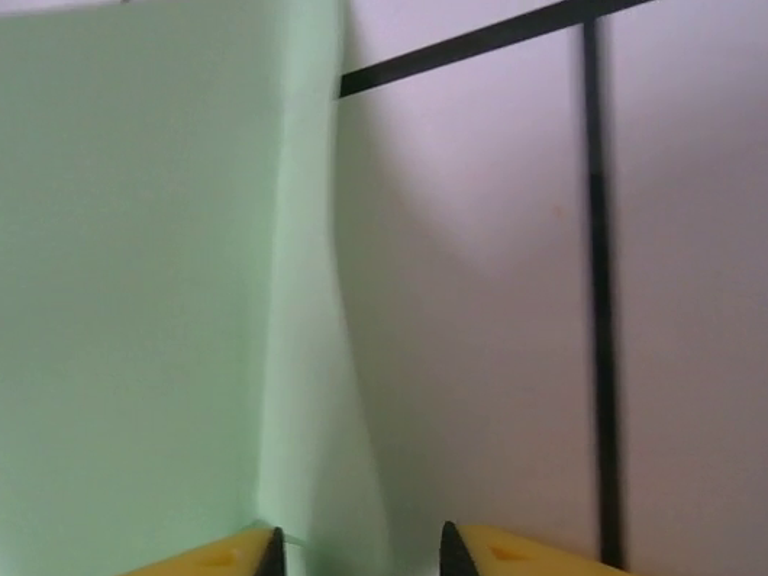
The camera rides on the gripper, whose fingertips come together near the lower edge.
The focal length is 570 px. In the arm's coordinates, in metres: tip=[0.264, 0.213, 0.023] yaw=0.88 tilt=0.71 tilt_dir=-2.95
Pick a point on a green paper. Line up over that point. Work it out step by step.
Green paper: pixel (122, 379)
Spot straight below the gripper: (403, 532)
Error right in the image: about -0.068 m
Error up in the image: about 0.027 m
Image right, in the arm's axes = (cos(yaw), sin(yaw)) = (cos(0.88), sin(0.88)) = (0.637, 0.771)
Image up, in the arm's axes = (-sin(yaw), cos(yaw)) = (-0.771, 0.637)
Move = error right * image right + error up * image up = -0.068 * (0.637, 0.771) + 0.027 * (-0.771, 0.637) = (-0.064, -0.035) m
New position = tip + move = (0.264, 0.213) + (-0.064, -0.035) = (0.200, 0.178) m
Distance to move = sqrt((-0.064)^2 + (-0.035)^2) = 0.073 m
Lined up already (within 0.02 m)? 0.073 >= 0.02, so no
